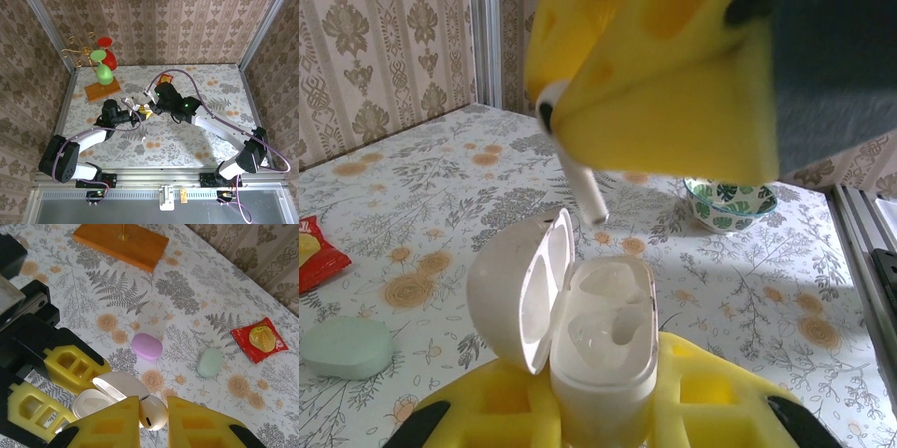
(1) Would you say the patterned bowl seen at (732, 201) lies more than 1100 mm from where the camera is? True or false?
Solution: false
(2) What depth does the camera see the white charging case seen at (606, 347) at? Give it in millimetres.
Solution: 68 mm
(3) Which one's further back, the spot at pixel (667, 248) or the spot at pixel (351, 102)?
Solution: the spot at pixel (351, 102)
(4) Depth estimate for the spot at pixel (821, 383), please. Give it in millimetres.
Solution: 312 mm
(5) Of the two, the spot at pixel (322, 133) and the spot at pixel (767, 45), which is closest to the camera?
Solution: the spot at pixel (767, 45)
(6) how far the patterned bowl seen at (732, 201) from the white charging case seen at (606, 347)
Give it in millimetres.
Solution: 489 mm
(7) What is the direct line distance between the spot at pixel (868, 57) and the spot at pixel (603, 120)? Give it in millimetres.
Solution: 39 mm
